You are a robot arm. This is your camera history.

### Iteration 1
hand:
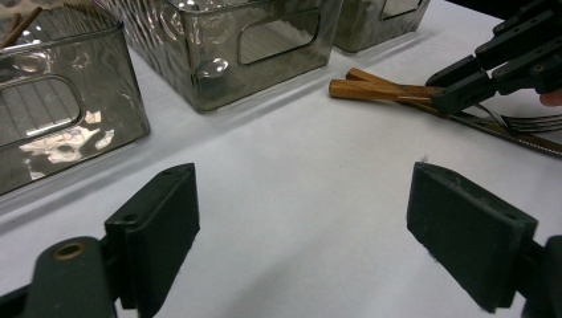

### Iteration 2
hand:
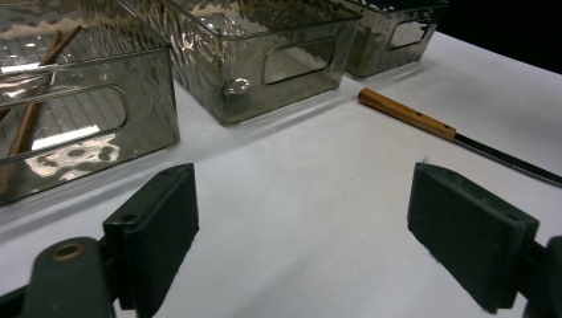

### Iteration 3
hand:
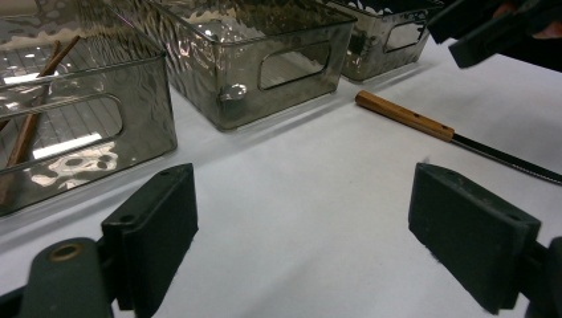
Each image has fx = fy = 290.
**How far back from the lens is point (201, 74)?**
0.232 m.

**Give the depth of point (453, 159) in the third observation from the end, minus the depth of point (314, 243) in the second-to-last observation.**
0.043 m.

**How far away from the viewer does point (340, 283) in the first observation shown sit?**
0.145 m.

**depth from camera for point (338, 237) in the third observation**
0.180 m.

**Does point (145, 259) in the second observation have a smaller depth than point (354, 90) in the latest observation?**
Yes.

